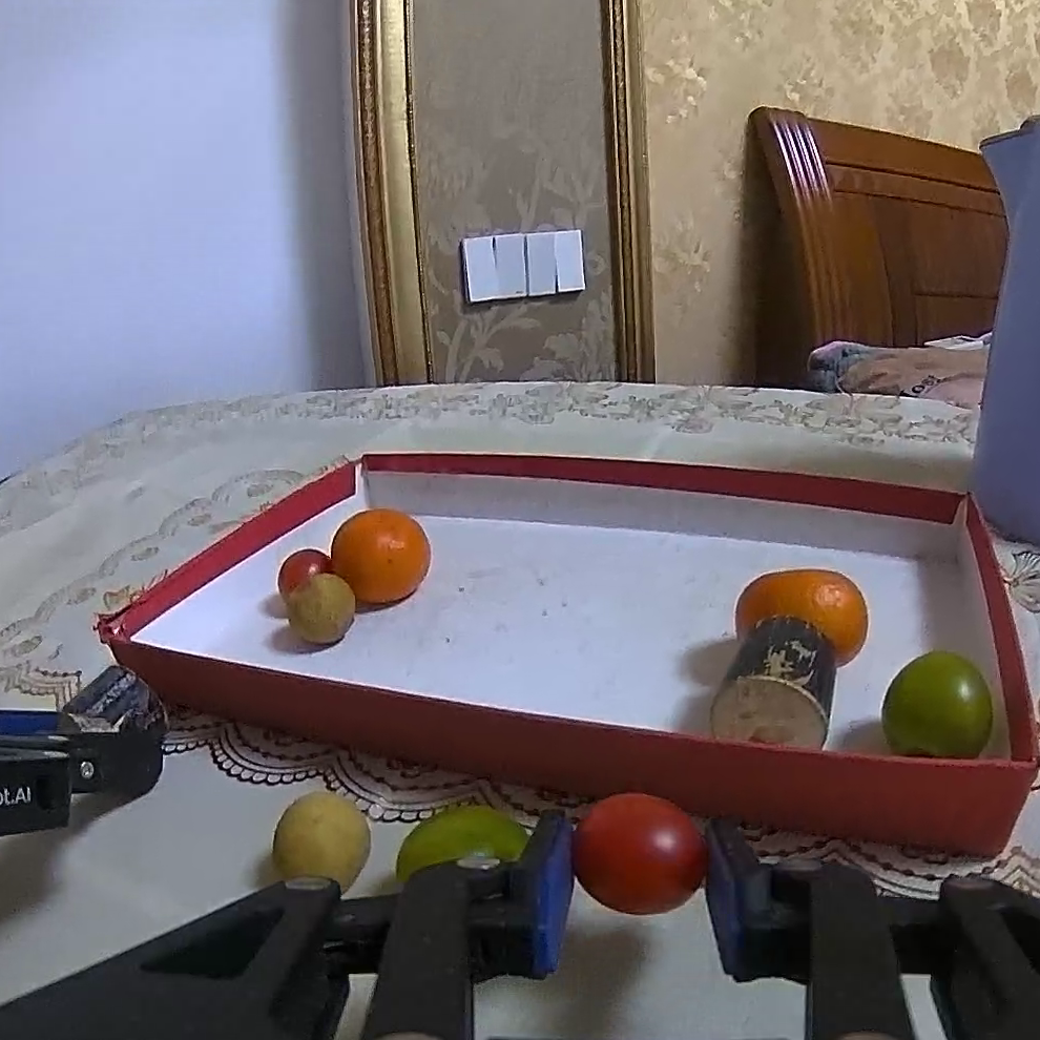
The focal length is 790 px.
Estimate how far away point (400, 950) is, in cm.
7.4
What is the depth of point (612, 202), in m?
1.010
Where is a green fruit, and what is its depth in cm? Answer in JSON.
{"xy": [936, 709], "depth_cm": 21.2}
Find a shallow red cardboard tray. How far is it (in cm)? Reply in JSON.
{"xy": [563, 643], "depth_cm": 29.7}
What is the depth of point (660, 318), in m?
1.162
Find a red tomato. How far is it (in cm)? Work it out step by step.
Location: (639, 852)
Opposite edges: (639, 793), (639, 914)
Apparent size = 914 − 793 = 121 px
Real size ≈ 2.2 cm
Depth = focal length × real size ÷ apparent size = 790 × 2.2 ÷ 121 = 14.4 cm
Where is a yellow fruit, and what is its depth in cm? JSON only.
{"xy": [318, 833], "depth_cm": 18.6}
